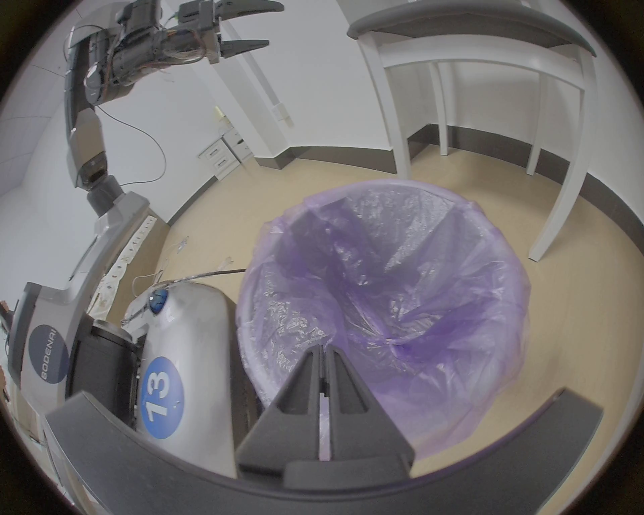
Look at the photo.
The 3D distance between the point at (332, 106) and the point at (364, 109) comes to 14.9 cm.
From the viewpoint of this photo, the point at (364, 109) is 43.9 cm away.
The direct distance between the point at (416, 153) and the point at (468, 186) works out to 27.7 cm.
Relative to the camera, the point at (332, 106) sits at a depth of 51.5 cm.
